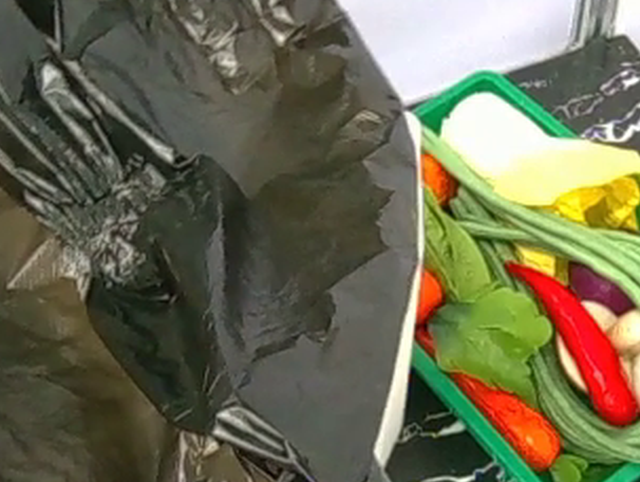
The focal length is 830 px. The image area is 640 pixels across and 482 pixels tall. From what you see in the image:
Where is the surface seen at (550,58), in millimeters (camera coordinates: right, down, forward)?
(253, -198, 930)

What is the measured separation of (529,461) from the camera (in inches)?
22.49

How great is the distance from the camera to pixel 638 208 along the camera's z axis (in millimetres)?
682

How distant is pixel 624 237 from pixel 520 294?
0.313 feet

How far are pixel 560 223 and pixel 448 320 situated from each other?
0.114 meters

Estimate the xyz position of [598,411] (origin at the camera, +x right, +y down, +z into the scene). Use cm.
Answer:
(20.5, 12.4, 58.9)

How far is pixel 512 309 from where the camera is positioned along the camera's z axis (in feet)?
2.002

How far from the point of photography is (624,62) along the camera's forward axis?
33.83 inches

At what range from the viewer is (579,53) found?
87.5cm

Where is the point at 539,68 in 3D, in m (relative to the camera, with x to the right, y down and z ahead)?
(0.226, -0.174, 0.869)

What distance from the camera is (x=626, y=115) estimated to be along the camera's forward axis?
81.7cm

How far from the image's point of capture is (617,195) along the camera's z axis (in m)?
0.667

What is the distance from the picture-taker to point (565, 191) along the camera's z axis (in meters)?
0.631

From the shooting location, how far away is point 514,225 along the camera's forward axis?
2.172 feet
